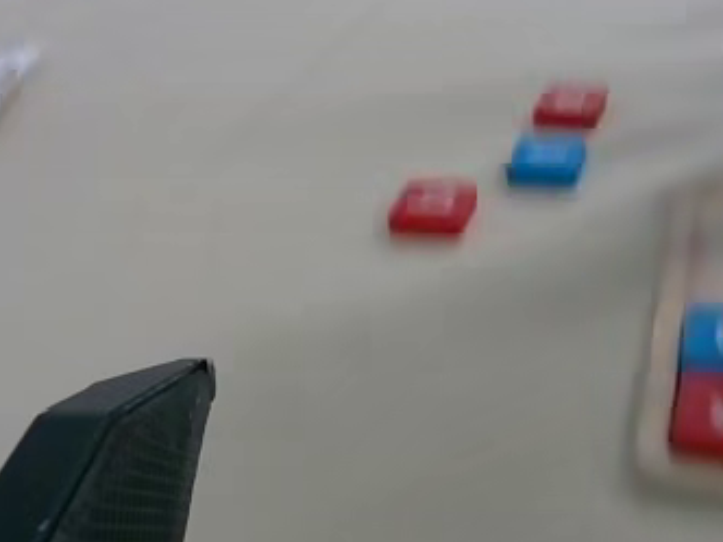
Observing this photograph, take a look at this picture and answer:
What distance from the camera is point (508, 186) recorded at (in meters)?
0.372

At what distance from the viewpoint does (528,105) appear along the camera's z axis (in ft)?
1.410

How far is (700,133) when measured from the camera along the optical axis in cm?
37.6

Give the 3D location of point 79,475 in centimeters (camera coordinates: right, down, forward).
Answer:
(-2.2, 1.6, 6.9)

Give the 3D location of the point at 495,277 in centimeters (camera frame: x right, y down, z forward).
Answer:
(5.0, 0.3, 32.0)

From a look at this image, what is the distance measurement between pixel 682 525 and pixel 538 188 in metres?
0.183

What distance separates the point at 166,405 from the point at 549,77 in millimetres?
403

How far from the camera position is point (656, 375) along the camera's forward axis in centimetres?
24.8

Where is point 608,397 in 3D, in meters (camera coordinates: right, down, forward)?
(0.076, 0.039, 0.256)

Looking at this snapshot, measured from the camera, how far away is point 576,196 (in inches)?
13.93

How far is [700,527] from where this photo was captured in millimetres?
212

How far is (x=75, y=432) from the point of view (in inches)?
2.94

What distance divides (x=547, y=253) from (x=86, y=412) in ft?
0.872

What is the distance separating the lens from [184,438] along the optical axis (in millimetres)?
93

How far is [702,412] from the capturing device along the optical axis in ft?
0.741

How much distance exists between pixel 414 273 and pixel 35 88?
0.355m
